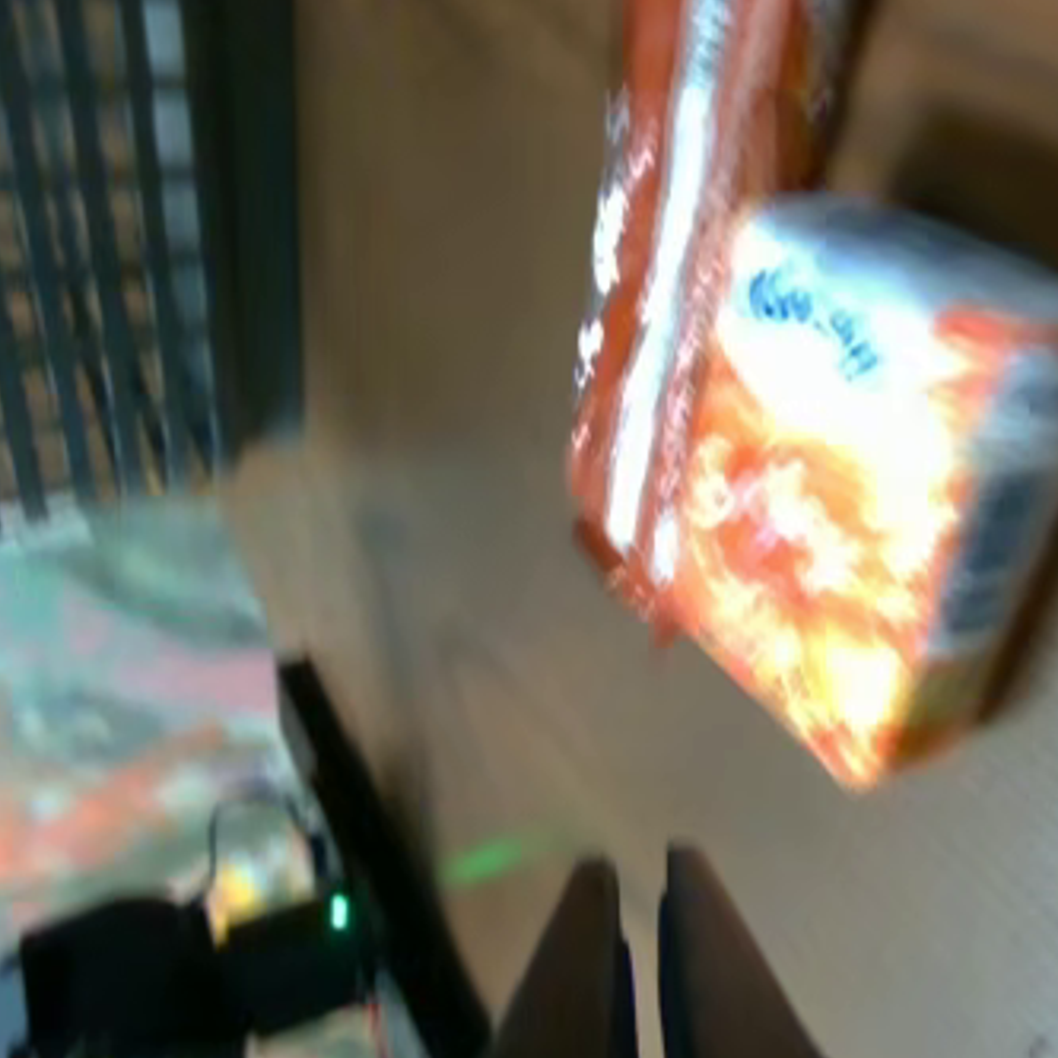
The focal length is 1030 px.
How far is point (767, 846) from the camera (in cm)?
22.3
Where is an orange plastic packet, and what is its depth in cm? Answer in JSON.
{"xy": [910, 382], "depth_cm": 12.4}
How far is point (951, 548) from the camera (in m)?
0.13
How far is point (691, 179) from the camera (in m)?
0.17
